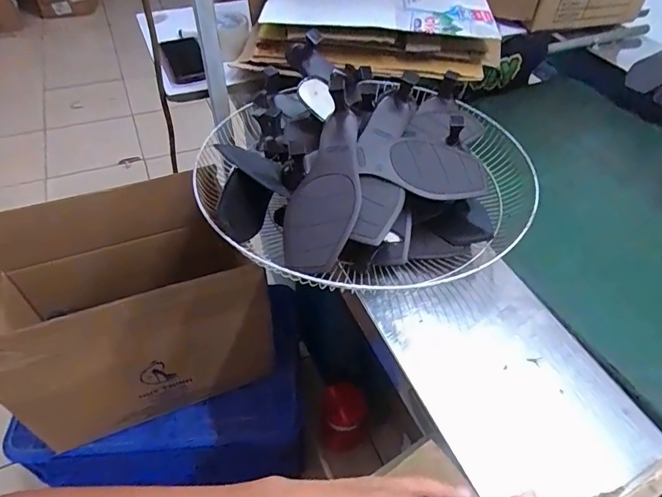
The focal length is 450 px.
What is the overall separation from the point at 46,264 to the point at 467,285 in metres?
0.824

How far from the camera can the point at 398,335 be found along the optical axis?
0.498 meters

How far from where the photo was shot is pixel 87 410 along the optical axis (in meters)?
0.806

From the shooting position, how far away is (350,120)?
1.826 ft

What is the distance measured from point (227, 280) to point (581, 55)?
953 mm

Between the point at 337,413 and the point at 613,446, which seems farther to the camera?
the point at 337,413

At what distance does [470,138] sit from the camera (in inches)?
24.04

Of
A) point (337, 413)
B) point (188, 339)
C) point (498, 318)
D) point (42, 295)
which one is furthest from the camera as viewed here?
point (337, 413)

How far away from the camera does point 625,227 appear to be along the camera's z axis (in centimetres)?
71.4

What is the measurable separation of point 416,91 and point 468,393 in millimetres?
484

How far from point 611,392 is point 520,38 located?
84.7 cm

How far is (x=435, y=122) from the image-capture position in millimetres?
619

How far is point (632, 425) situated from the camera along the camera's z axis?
0.438 metres

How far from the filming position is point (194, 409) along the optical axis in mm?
945

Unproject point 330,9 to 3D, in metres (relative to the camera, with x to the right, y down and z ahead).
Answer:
(-0.001, -0.456, 0.852)

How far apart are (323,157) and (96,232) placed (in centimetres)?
60.7

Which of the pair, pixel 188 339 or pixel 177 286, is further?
pixel 188 339

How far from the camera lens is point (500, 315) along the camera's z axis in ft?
1.684

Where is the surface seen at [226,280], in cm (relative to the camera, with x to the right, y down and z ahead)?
(-16.8, 5.2, 71.8)

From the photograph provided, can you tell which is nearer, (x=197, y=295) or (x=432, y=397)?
(x=432, y=397)

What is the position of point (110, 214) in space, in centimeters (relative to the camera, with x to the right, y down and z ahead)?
(-44.2, -6.8, 89.5)

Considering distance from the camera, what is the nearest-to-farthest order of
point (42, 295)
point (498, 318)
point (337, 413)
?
1. point (498, 318)
2. point (42, 295)
3. point (337, 413)

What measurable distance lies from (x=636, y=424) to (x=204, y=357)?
2.191 ft
